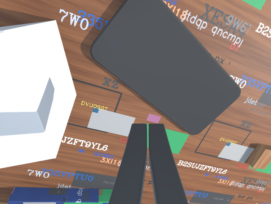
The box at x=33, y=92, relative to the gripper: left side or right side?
left

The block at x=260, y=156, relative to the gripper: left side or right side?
right

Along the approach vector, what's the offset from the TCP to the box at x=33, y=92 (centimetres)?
0.6cm

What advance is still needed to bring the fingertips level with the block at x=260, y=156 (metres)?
0.094m

